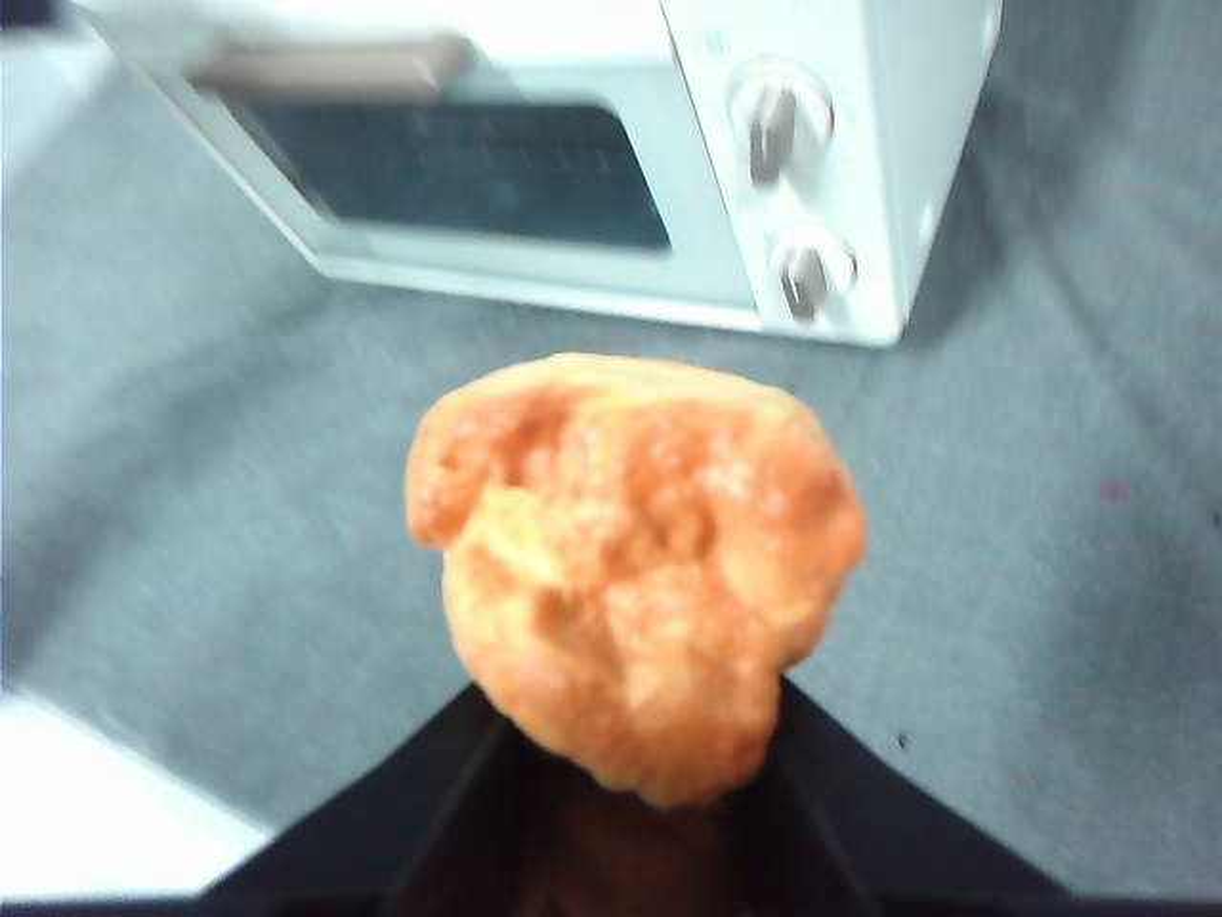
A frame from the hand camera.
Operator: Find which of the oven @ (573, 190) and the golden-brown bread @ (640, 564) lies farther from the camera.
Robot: the oven
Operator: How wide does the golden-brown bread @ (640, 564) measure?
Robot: 46 mm
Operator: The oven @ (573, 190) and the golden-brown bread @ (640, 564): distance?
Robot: 330 mm
